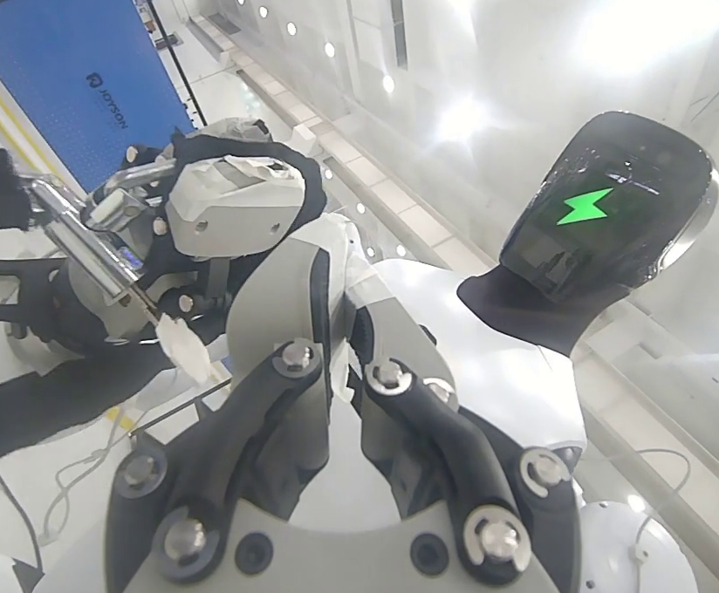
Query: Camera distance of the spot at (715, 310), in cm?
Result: Roughly 419.2 cm.
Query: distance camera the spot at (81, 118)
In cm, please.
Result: About 247.6 cm from the camera.
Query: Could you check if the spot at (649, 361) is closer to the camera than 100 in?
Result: No.
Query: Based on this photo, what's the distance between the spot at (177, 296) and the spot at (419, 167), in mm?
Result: ~6814 mm
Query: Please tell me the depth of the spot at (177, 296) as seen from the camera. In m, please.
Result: About 0.176 m.
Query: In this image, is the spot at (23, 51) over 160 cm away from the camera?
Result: Yes.
